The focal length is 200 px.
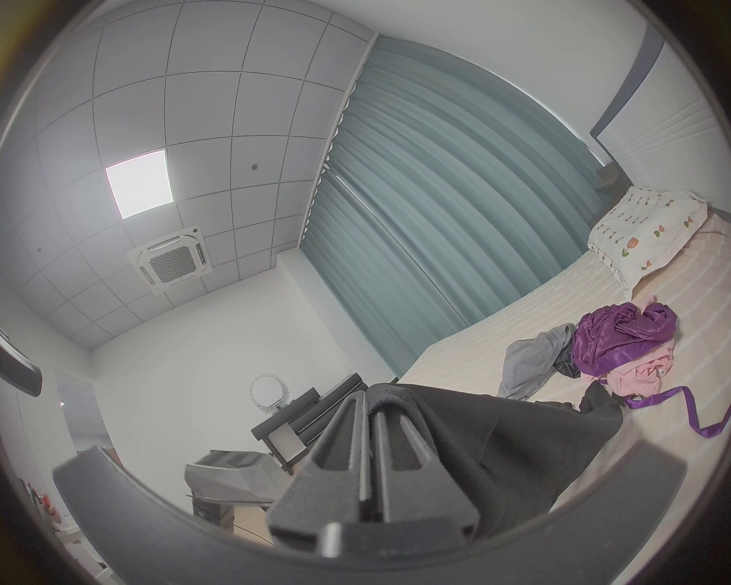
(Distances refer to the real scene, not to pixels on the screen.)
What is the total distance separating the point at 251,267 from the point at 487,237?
10.993ft

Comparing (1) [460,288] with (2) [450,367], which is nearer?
(2) [450,367]

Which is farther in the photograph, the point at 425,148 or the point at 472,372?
the point at 425,148

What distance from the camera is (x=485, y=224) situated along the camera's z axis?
1344 mm

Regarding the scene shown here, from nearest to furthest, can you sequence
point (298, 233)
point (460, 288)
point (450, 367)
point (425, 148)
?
point (450, 367)
point (425, 148)
point (460, 288)
point (298, 233)

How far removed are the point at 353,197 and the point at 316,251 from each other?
1.28 metres

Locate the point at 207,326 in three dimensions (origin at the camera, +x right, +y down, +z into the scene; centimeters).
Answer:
(-245.6, 51.6, 253.6)

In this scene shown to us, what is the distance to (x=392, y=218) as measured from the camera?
75.76 inches

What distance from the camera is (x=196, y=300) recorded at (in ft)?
8.59

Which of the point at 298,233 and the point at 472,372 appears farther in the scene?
the point at 298,233

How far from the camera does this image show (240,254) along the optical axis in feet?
8.66

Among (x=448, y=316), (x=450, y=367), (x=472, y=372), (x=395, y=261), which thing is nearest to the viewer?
(x=472, y=372)

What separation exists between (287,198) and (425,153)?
1.84 metres

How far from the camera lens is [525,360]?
0.45 metres

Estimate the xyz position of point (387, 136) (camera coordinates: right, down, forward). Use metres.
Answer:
(0.208, -1.469, 1.553)

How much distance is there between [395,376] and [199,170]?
11.743 ft

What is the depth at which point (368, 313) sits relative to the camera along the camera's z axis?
9.310 ft

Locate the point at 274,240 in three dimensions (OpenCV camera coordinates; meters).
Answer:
(-1.438, -0.837, 2.905)

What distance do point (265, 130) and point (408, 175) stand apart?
145.1 centimetres

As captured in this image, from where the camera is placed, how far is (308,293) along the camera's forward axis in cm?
308.8

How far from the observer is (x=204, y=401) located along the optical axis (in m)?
2.04

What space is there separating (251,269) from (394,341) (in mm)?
2610

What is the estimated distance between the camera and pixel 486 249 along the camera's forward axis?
141.2 centimetres
